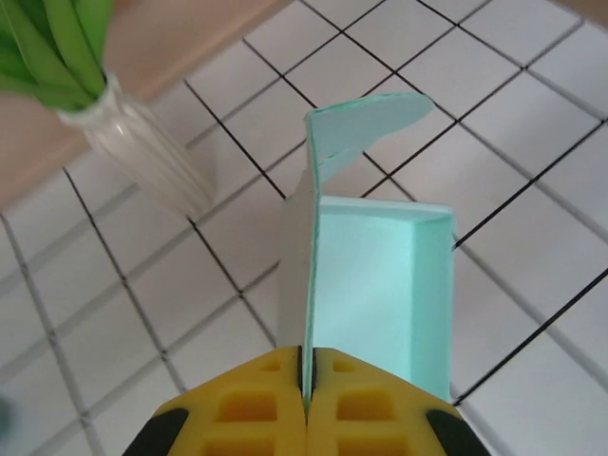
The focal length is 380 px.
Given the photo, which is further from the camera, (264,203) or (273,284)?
(264,203)

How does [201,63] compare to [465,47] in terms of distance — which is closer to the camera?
[465,47]

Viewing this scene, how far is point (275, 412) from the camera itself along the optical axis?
0.220 ft

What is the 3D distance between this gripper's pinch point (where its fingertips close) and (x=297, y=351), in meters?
0.008

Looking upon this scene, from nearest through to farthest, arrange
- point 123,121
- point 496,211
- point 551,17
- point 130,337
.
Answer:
1. point 123,121
2. point 496,211
3. point 130,337
4. point 551,17

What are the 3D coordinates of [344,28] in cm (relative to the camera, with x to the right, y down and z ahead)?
(5.5, -26.4, 49.0)

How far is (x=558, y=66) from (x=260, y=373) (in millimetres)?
489

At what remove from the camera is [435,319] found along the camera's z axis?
0.760 ft

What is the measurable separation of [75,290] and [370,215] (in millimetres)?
364

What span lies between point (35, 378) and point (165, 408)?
446 mm

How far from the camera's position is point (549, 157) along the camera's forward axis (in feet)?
1.233

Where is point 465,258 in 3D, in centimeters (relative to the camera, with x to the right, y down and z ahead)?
(15.6, 2.7, 35.7)

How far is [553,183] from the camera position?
366 mm

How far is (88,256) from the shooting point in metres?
0.442

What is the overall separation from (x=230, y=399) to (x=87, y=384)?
1.314ft

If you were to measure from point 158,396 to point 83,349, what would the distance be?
0.106 metres

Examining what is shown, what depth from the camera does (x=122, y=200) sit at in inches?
18.15

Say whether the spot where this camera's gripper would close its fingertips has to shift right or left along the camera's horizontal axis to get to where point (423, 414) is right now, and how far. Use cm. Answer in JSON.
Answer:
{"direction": "right", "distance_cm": 1.8}

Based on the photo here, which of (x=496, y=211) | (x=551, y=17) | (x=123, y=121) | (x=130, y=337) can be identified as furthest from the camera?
(x=551, y=17)

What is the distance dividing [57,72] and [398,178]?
30.8 cm

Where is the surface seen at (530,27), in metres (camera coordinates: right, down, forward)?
(0.267, -0.237, 0.435)

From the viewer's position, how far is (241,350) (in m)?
0.368

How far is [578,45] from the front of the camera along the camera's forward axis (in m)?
0.414

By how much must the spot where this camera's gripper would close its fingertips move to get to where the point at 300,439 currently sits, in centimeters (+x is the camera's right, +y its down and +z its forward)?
(-0.2, -0.3, -3.8)

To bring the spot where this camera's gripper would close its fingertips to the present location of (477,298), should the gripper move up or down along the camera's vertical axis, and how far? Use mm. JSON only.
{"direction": "down", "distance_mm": 29}

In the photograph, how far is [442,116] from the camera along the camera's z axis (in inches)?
16.37

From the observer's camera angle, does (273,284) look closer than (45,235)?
Yes
